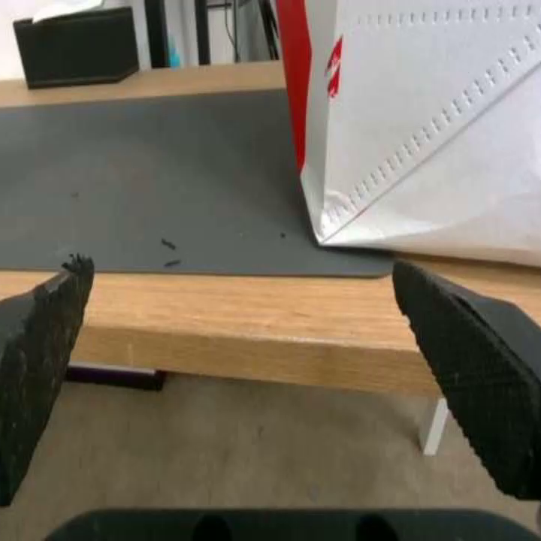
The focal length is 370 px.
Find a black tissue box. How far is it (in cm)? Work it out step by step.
Location: (89, 47)
Edge pixels: (20, 56), (135, 42)
Size in pixels = √((135 - 20)² + (56 - 42)²) = 116 px
Real size ≈ 22.9 cm
Depth = focal length × real size / size in pixels = 370 × 22.9 / 116 = 73.0 cm
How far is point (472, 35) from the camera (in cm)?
17.9
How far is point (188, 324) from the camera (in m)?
0.220
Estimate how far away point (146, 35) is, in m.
0.994
